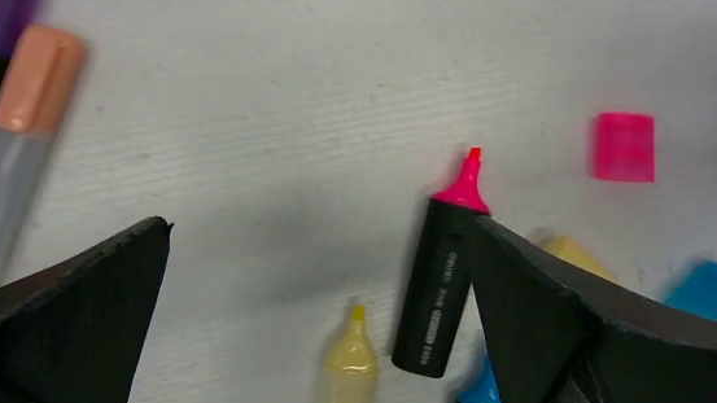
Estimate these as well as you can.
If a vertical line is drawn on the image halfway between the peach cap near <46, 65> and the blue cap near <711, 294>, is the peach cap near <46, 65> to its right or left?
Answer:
left
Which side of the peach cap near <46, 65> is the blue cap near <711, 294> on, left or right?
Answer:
right
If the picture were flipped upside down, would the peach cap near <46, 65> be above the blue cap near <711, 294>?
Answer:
no
